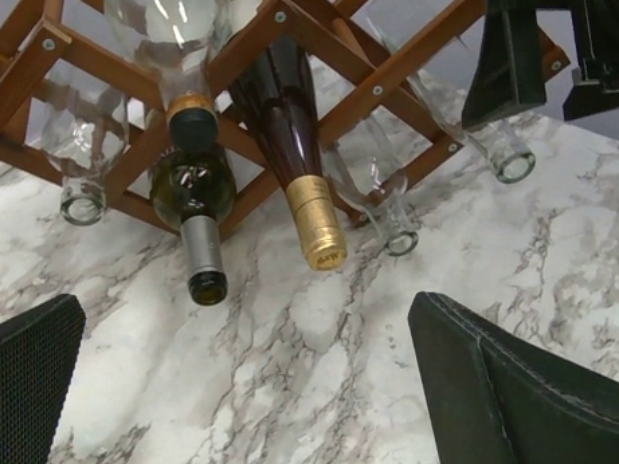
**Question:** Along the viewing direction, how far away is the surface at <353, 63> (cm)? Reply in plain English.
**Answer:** The surface at <353, 63> lies at roughly 44.7 centimetres from the camera.

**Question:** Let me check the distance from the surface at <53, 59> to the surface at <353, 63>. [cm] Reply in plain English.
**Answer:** From the surface at <53, 59> to the surface at <353, 63> it is 21.7 centimetres.

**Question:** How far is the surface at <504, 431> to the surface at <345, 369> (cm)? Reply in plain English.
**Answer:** The distance from the surface at <504, 431> to the surface at <345, 369> is 37.4 centimetres.

